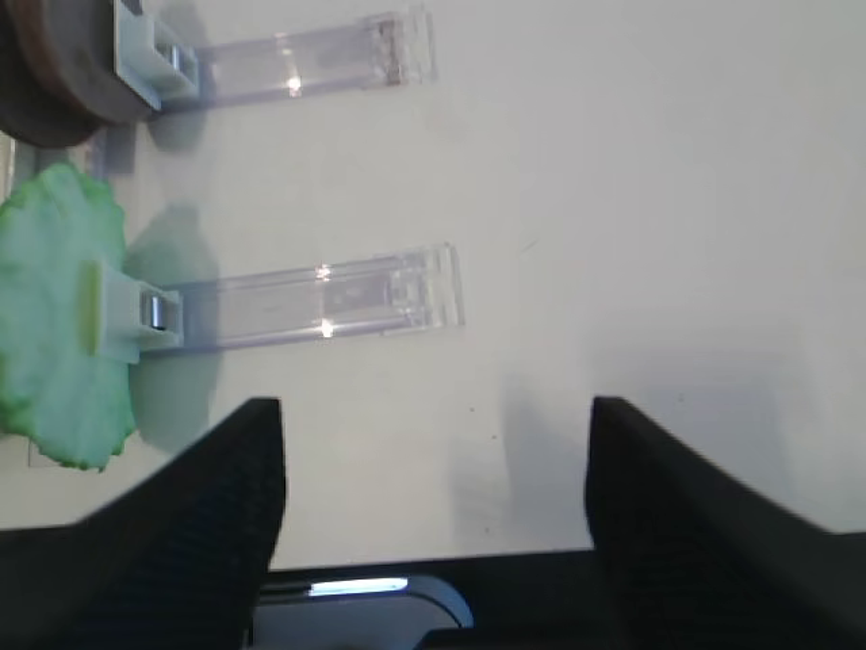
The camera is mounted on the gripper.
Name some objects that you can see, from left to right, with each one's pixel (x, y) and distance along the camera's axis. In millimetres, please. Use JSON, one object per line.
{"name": "brown round object", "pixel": [29, 113], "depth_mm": 278}
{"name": "brown round object", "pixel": [68, 45], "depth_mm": 262}
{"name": "green lettuce leaf", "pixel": [73, 404], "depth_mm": 242}
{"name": "white plastic clip", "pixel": [134, 317], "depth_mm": 268}
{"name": "white plastic clip", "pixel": [150, 58], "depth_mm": 300}
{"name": "clear plastic strip", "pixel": [393, 49], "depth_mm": 330}
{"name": "clear plastic strip", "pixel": [420, 289], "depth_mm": 300}

